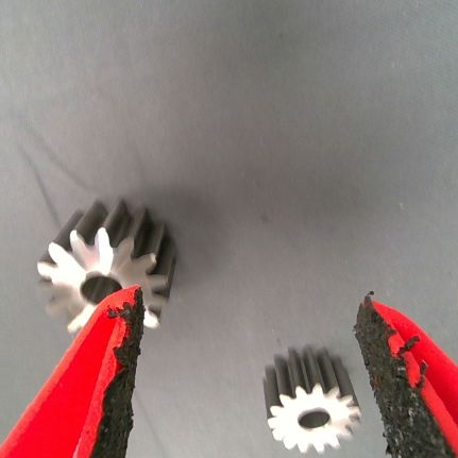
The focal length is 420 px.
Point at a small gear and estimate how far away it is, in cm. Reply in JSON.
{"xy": [311, 403], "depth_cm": 19.4}
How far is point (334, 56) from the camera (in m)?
0.15
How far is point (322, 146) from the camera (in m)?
0.17
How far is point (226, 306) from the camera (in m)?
0.20
